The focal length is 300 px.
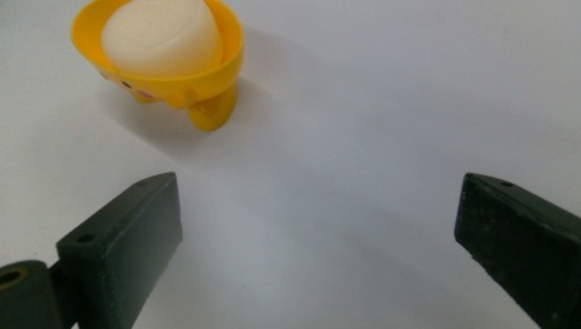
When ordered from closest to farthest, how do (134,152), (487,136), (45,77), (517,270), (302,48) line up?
(517,270)
(487,136)
(134,152)
(302,48)
(45,77)

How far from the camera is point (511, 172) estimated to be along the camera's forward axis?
159mm

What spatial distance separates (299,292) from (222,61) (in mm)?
138

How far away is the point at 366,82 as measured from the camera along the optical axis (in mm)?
201

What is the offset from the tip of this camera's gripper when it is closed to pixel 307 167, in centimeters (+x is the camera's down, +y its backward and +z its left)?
(-0.4, -6.6, -0.2)

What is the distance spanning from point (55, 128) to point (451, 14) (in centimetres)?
31.0

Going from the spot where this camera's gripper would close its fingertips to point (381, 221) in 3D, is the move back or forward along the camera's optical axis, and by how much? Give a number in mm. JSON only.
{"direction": "forward", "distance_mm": 45}

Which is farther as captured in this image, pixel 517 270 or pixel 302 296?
pixel 302 296

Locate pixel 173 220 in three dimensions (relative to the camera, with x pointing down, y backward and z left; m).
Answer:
(0.017, -0.089, 0.035)

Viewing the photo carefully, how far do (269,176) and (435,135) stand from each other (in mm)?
101

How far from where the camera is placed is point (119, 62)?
162 millimetres

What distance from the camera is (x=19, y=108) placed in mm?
243

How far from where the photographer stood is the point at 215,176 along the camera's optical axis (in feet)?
0.609

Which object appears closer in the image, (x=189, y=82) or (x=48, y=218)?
(x=189, y=82)

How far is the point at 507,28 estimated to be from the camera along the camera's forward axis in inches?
8.05

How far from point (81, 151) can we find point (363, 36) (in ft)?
0.729

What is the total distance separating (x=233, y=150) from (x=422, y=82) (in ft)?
0.429

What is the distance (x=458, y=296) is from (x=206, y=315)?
0.121 metres

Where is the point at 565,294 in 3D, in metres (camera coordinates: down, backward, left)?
(0.028, -0.063, -0.058)

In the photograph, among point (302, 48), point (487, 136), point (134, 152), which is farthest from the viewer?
point (302, 48)

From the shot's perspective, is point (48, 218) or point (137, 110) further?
point (137, 110)

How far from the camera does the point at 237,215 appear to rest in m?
0.171

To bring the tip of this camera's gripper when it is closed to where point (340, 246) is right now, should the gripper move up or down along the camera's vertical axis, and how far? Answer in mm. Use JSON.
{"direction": "down", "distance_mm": 36}

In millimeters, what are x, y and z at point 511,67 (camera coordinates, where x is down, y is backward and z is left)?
(-62, -189, -142)

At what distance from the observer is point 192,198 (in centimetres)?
18.1

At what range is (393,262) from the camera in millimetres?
147

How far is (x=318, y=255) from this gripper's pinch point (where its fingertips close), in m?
0.059
